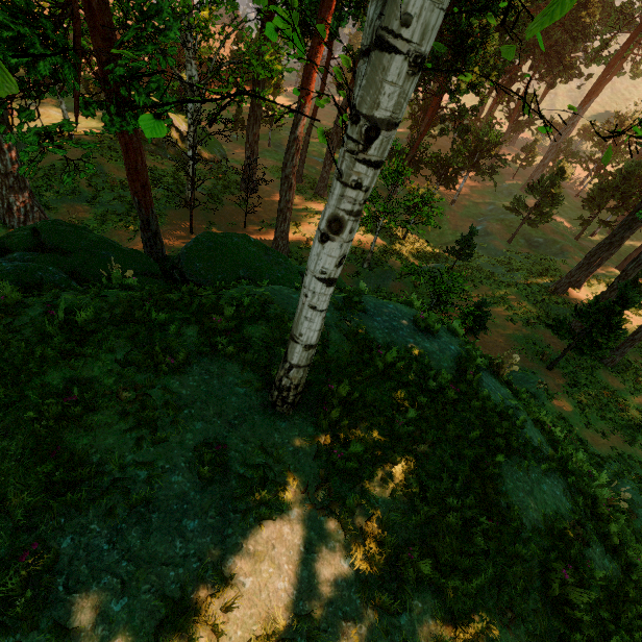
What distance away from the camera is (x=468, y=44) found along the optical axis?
66.0 feet

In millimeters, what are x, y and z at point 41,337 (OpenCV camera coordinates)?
(-4413, 252, 5254)

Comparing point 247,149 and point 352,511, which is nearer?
point 352,511

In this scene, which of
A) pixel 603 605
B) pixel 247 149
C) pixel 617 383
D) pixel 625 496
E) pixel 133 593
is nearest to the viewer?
pixel 133 593

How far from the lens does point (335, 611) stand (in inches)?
160

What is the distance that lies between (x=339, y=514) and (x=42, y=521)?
352cm

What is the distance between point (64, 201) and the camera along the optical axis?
2137 cm

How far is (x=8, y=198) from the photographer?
16689 mm

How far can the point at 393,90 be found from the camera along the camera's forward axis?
250cm

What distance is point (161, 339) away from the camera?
5.78 metres

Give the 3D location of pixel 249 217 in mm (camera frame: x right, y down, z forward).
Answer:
(-5635, -8166, 26110)

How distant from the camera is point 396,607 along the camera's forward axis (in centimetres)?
415

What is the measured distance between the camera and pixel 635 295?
15.7 meters

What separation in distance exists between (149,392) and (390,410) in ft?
13.2

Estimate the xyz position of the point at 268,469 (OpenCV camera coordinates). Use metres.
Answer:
(-0.76, 2.13, 4.82)

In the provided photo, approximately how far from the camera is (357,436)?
18.2 ft

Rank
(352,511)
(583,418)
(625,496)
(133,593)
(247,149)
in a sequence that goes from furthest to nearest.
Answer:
(247,149) > (583,418) > (625,496) > (352,511) > (133,593)

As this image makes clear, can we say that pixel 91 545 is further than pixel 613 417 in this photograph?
No

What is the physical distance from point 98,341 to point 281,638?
15.9 feet

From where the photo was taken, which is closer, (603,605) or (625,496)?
(603,605)

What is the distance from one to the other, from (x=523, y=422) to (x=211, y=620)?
707 cm

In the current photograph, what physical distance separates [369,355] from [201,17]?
1611 cm

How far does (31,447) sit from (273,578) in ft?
11.2
